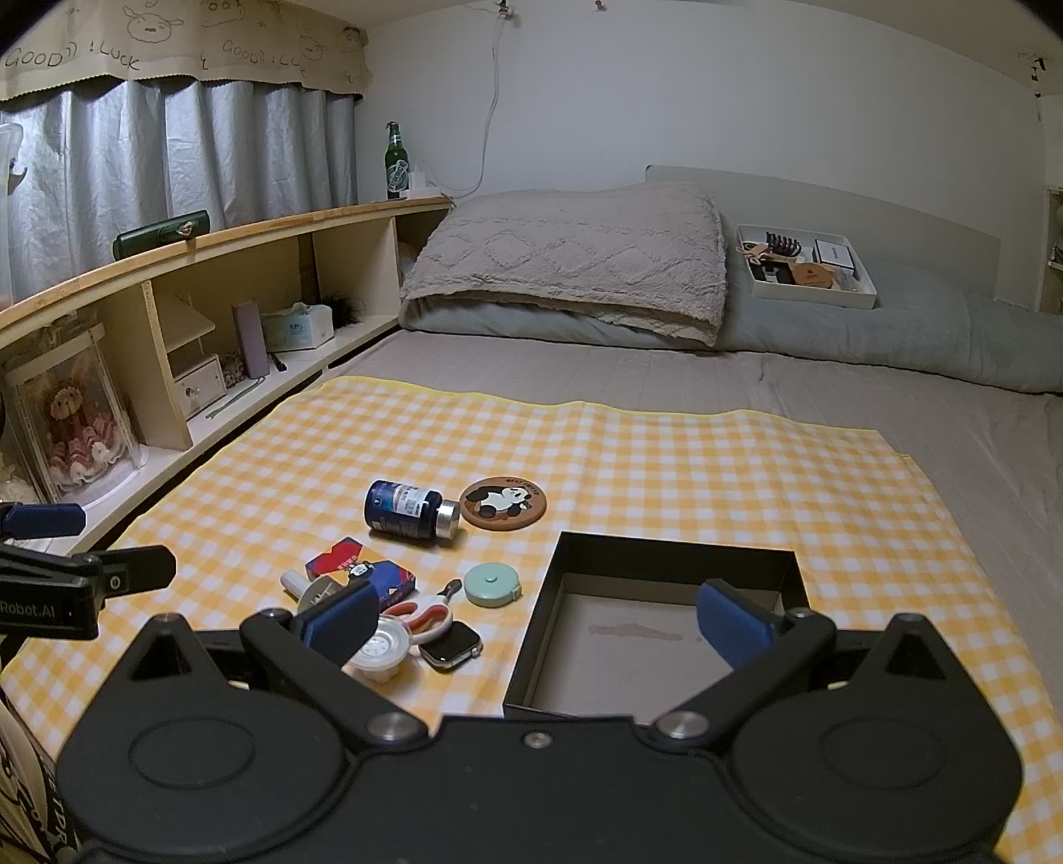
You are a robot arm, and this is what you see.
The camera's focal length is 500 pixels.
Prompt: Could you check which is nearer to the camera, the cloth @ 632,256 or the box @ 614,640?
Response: The box.

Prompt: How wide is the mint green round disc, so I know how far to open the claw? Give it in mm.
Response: Roughly 51 mm.

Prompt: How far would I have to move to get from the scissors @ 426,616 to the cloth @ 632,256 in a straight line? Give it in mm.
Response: Roughly 831 mm.

